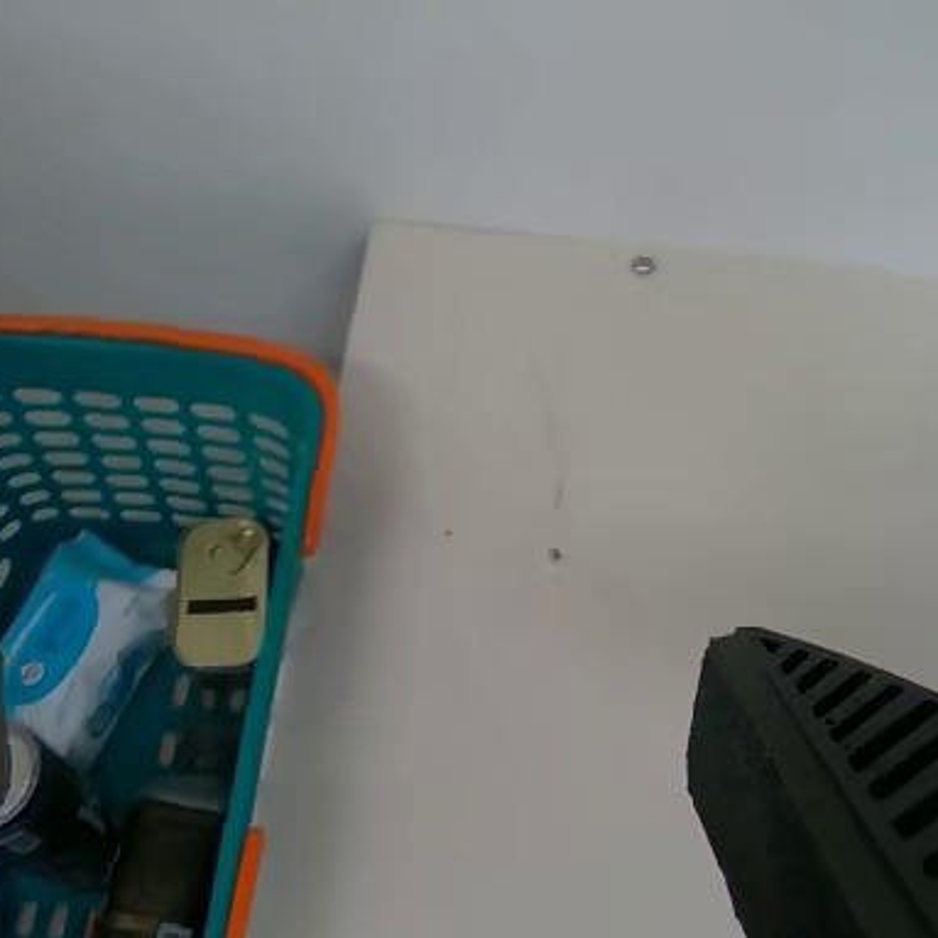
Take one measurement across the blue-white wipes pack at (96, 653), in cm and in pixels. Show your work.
Actual size: about 7.9 cm
Edge pixels: (21, 610), (138, 677)
Size in the image = sqrt((138 - 21)^2 + (677 - 610)^2) = 135 px
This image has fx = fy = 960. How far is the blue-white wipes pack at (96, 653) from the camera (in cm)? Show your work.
Distance from the camera = focal length * actual size / size in the image = 960 * 7.9 / 135 = 56.2 cm
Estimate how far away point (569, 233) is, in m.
0.582
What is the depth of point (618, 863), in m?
0.424
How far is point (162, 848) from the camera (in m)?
0.492
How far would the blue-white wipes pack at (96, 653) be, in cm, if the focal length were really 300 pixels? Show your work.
Distance from the camera = focal length * actual size / size in the image = 300 * 7.9 / 135 = 17.6 cm
